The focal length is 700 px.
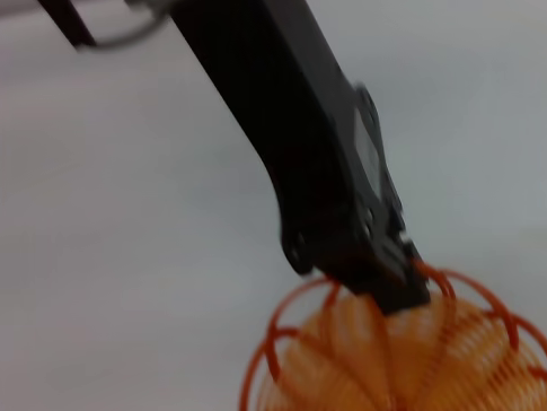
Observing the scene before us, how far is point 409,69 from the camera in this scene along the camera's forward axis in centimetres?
35.4

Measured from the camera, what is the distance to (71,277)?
1.005 ft

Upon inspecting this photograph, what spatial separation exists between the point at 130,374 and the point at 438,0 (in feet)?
0.817

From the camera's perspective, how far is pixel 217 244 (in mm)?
311

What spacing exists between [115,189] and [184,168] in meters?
0.033

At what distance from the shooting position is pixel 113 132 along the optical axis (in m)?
0.346

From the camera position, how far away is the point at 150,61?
368 mm

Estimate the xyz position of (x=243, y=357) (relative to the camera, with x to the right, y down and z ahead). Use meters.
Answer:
(-0.012, 0.062, 0.286)

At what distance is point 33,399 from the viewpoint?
280mm

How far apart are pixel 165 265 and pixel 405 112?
137 millimetres

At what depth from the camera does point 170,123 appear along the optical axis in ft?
1.141

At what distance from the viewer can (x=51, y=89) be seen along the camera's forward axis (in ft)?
1.183

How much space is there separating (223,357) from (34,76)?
0.600 ft

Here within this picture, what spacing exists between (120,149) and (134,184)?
2.2 centimetres

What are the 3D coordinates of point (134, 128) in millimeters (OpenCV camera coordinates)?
(-68, -38, 347)

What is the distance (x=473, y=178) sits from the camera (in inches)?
12.51

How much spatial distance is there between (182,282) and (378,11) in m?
0.183

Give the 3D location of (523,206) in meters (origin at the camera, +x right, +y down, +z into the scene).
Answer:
(0.110, 0.000, 0.309)
